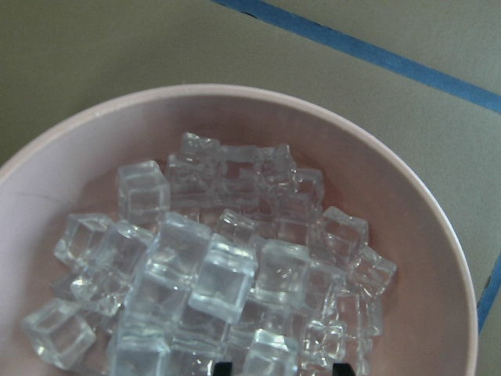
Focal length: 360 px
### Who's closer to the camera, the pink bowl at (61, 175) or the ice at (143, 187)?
pink bowl

